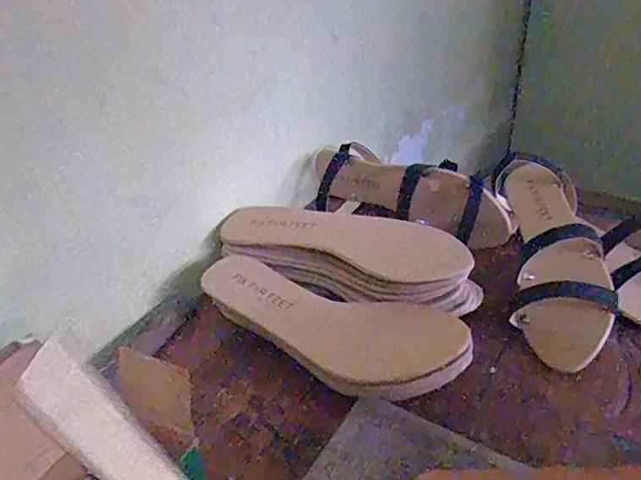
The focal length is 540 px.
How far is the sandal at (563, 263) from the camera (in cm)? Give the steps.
Edges: (542, 160), (566, 373)
Actual size ≈ 19.3 cm
Size in pixels = √((566 - 542)² + (373 - 160)²) = 214 px
Depth = focal length × actual size / size in pixels = 540 × 19.3 / 214 = 48.7 cm
